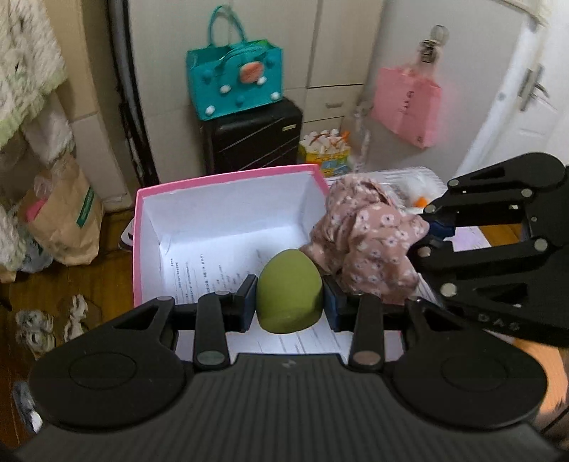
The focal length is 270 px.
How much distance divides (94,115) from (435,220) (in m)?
1.112

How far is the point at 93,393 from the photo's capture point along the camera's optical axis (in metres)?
0.035

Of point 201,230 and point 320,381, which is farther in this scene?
point 201,230

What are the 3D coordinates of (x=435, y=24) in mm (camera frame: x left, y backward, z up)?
(-578, -697, 761)

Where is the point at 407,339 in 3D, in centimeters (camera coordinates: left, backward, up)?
(-4.0, -7.5, -4.0)

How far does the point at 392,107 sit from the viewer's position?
3.239 feet

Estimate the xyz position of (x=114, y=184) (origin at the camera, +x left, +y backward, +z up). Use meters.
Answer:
(0.791, -1.029, 0.162)

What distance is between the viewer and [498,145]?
2.508ft

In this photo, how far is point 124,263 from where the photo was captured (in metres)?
0.981

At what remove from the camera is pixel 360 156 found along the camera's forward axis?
4.306 ft

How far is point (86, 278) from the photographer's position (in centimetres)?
89.7

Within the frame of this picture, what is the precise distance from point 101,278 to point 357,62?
4.933 feet

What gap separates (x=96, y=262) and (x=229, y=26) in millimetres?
1100

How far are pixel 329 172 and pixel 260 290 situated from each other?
1.274 meters

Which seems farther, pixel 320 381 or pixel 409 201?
pixel 409 201

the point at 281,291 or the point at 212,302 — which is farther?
the point at 281,291

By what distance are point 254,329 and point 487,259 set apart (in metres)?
0.246

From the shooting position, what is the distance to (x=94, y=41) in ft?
1.970

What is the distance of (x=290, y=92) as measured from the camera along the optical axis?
1041mm

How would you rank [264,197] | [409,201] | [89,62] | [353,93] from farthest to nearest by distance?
[353,93], [89,62], [409,201], [264,197]

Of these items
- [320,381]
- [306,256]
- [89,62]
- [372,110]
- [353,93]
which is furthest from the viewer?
[353,93]

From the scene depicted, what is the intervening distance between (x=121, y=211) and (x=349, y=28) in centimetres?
135.4

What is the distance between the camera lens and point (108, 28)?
641 mm
